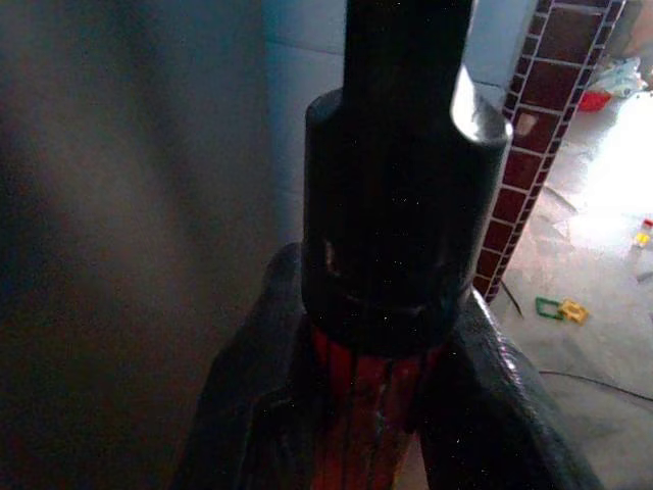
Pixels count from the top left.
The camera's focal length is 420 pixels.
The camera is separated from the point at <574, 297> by 47.8 inches.
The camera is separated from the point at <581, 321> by 45.0 inches.
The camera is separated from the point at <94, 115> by 12.1 inches.
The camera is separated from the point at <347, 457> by 3.0 inches.
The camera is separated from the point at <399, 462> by 3.1 inches.
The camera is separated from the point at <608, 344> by 42.6 inches.
